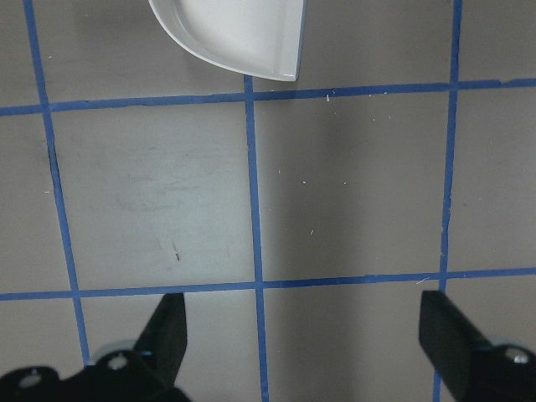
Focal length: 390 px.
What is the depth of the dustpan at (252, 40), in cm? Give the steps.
True size ≈ 13.8 cm
Edges: (175, 40), (301, 40)
Size in pixels = 301 - 175 = 126 px
Depth = focal length · true size / size in pixels = 390 · 13.8 / 126 = 42.7 cm
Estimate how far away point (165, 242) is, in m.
0.494
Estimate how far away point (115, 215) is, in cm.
48.5
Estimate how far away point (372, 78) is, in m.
0.452
